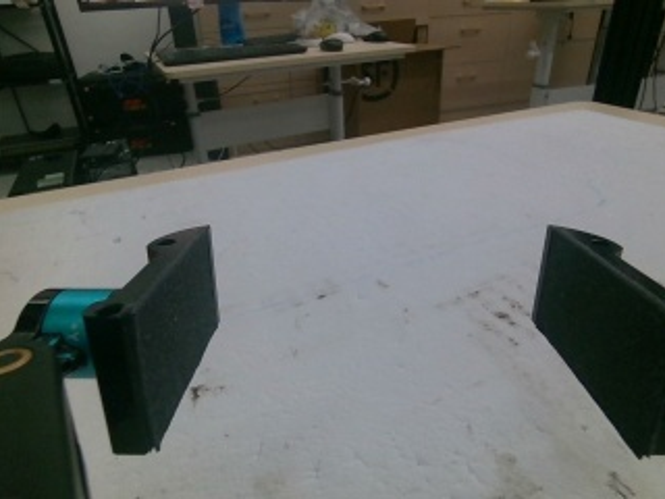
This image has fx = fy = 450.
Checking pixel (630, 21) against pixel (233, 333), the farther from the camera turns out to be pixel (630, 21).
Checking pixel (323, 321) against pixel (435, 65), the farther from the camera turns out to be pixel (435, 65).
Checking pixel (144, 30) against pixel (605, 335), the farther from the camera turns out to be pixel (144, 30).
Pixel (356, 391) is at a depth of 6.7 inches.
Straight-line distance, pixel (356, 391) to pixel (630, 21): 59.7 inches.
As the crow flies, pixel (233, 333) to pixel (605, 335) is 6.1 inches.
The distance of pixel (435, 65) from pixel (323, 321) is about 96.5 inches.
